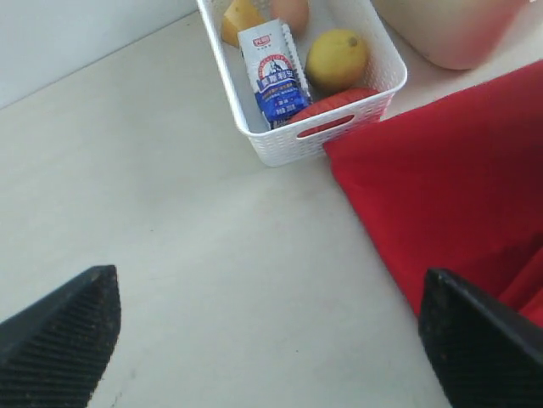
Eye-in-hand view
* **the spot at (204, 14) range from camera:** 39.6 cm
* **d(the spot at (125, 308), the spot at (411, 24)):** 39.6 cm
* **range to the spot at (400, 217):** 38.4 cm
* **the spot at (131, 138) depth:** 46.2 cm
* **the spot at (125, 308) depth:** 39.6 cm
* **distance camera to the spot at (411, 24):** 42.7 cm
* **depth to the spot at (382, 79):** 38.5 cm
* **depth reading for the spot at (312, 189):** 41.5 cm
